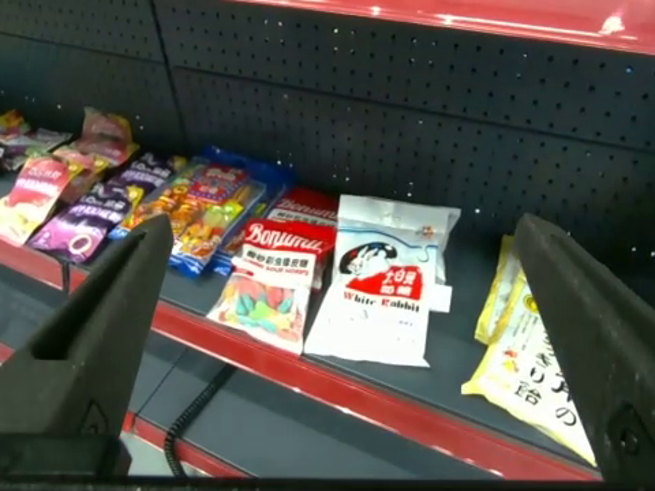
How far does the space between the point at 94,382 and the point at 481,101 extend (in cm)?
55.6

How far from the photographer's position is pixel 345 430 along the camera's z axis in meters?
0.850

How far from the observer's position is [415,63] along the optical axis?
54.4cm

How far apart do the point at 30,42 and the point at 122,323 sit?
922 mm

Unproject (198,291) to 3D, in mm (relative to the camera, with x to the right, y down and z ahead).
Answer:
(-170, 61, 582)

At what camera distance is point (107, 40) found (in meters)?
0.701

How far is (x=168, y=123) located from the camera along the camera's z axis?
0.775 meters

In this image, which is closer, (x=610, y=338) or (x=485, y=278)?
(x=610, y=338)

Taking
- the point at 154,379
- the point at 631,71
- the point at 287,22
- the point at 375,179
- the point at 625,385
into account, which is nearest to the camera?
the point at 625,385

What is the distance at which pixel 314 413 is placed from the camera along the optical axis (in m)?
0.869

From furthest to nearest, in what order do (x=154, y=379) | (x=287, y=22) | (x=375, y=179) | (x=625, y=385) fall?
1. (x=154, y=379)
2. (x=375, y=179)
3. (x=287, y=22)
4. (x=625, y=385)

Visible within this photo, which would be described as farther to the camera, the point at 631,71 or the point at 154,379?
the point at 154,379

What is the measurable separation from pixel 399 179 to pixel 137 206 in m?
0.404

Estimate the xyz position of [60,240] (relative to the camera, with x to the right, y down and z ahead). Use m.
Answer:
(-0.389, -0.007, 0.633)

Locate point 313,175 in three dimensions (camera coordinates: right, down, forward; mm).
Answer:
(-24, -113, 725)

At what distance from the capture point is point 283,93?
0.641 m

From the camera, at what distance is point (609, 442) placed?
86 mm

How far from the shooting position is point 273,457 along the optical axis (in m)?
0.820

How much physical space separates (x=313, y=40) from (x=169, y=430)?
2.413 feet

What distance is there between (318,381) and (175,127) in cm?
51.6

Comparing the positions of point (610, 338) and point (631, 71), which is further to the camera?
point (631, 71)

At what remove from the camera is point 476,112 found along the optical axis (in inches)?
21.91

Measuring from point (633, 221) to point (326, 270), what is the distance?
39.0 cm
